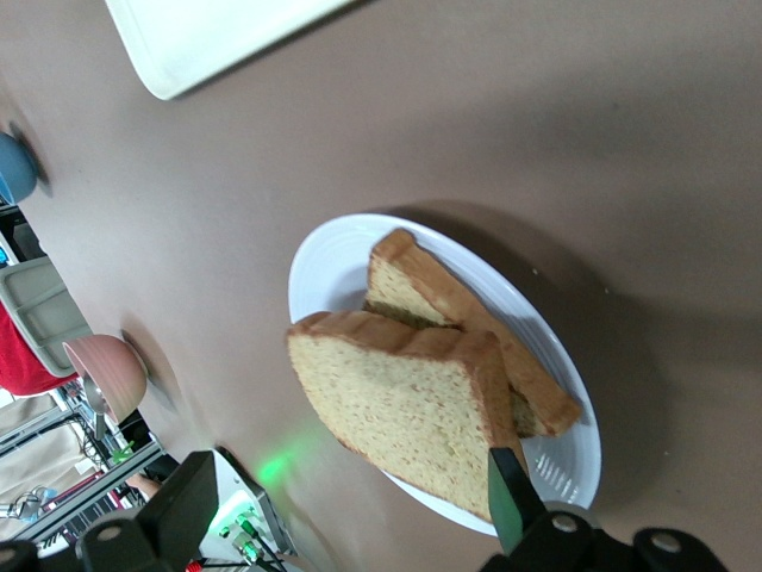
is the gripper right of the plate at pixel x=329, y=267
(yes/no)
yes

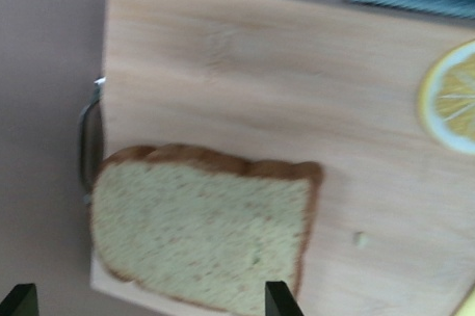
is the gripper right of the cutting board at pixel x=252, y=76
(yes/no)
no

